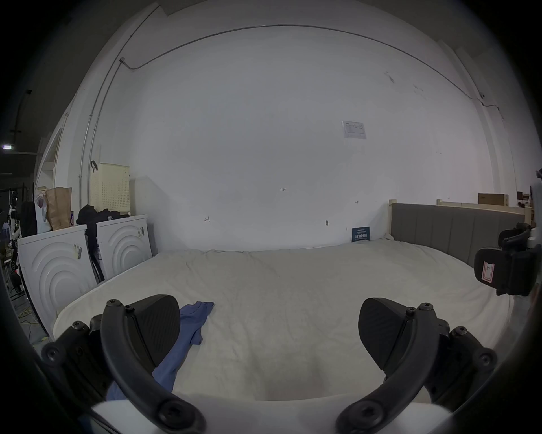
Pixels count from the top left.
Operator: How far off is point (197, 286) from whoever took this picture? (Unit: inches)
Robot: 25.1 in.
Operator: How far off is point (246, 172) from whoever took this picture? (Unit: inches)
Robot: 48.1 in.
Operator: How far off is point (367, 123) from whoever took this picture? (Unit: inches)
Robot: 44.4 in.
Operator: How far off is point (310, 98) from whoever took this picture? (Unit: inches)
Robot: 44.4 in.
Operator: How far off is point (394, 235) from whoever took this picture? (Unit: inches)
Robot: 41.4 in.
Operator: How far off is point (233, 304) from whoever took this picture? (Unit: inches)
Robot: 20.4 in.
